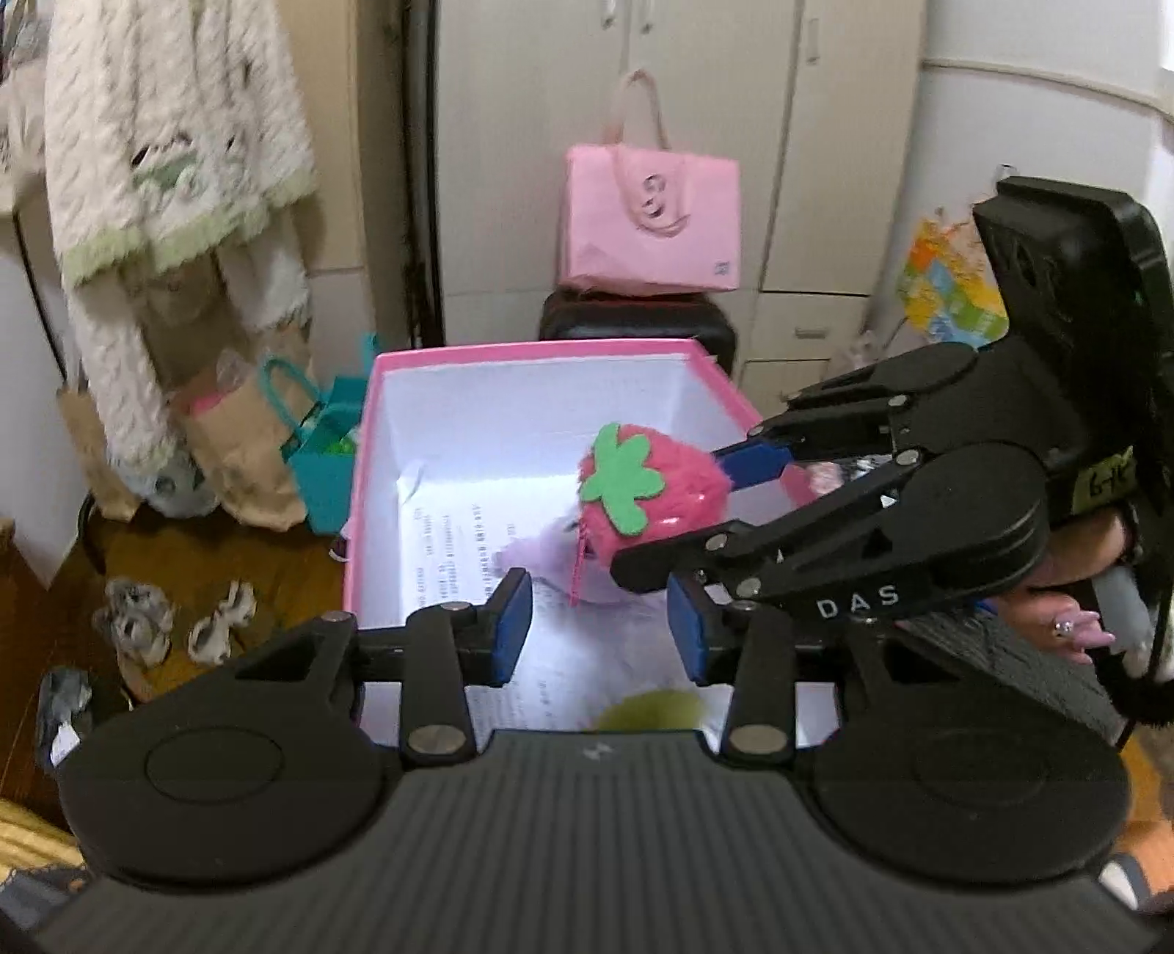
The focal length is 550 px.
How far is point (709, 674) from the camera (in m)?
0.10
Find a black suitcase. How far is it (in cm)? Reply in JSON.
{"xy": [572, 316], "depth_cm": 93.8}
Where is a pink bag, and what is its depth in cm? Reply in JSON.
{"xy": [650, 220], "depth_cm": 89.9}
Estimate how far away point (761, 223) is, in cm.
105.9
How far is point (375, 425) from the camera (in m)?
0.28
